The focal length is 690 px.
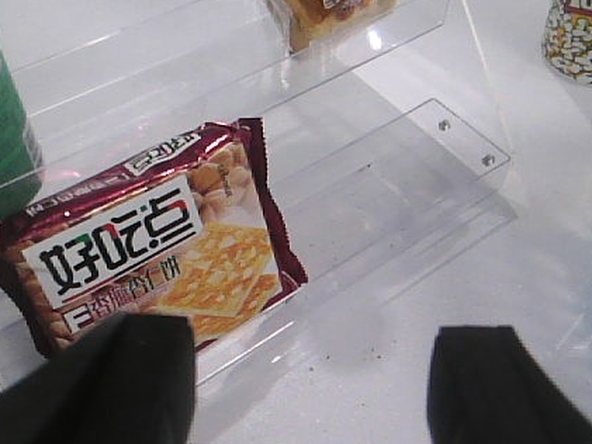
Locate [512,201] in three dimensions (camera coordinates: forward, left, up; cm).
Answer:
(48.4, -15.3, 1.4)

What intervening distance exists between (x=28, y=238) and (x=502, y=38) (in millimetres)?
452

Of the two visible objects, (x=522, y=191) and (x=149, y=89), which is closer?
(x=522, y=191)

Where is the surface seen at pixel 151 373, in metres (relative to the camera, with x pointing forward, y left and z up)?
(0.101, 0.021, -0.022)

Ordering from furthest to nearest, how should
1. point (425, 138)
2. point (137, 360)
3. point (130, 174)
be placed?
point (425, 138) > point (130, 174) > point (137, 360)

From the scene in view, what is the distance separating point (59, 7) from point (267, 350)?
0.400 m

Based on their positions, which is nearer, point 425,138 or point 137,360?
point 137,360

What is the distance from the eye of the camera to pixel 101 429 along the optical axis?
0.292ft

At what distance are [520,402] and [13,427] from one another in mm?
63

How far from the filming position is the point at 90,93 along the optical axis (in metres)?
0.557

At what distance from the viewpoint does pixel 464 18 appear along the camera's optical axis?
0.622 m

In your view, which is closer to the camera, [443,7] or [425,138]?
[443,7]

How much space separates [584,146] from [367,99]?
0.171 m

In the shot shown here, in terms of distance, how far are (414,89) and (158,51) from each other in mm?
220

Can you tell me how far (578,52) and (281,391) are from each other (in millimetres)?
362

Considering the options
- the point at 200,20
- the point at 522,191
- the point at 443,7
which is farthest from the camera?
the point at 200,20

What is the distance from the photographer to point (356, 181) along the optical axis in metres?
0.498

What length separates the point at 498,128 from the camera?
0.531 m

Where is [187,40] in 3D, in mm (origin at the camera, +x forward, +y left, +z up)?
(603, 94, 159)

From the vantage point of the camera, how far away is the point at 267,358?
1.338 ft

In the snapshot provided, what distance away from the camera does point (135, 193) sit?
12.75 inches

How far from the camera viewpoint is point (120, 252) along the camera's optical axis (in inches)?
12.95

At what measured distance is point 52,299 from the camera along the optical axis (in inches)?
12.65
